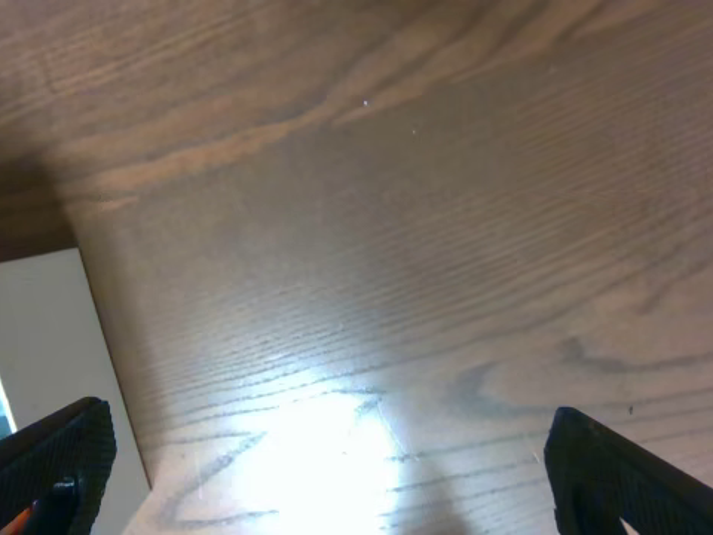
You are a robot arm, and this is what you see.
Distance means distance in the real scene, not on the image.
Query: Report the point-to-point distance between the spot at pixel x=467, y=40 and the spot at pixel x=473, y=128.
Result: About 5.3 cm
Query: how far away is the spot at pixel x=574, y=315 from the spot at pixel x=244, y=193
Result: About 23.0 cm
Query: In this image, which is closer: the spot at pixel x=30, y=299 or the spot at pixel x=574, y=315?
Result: The spot at pixel x=30, y=299
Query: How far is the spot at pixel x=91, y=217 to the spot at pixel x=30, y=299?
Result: About 6.7 cm
